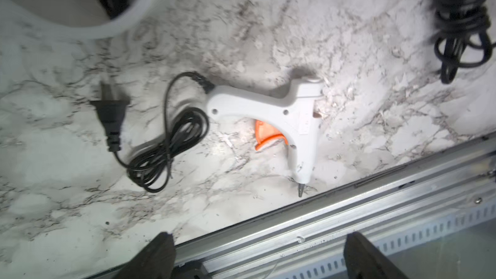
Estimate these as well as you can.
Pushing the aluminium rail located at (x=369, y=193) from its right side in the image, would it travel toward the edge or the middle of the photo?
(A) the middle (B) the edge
(A)
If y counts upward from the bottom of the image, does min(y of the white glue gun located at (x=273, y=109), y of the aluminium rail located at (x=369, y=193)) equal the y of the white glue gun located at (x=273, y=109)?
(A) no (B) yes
(A)
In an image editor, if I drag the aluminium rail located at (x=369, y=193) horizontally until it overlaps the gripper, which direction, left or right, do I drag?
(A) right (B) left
(B)
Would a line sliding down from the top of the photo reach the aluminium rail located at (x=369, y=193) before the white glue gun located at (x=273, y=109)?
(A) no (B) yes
(A)
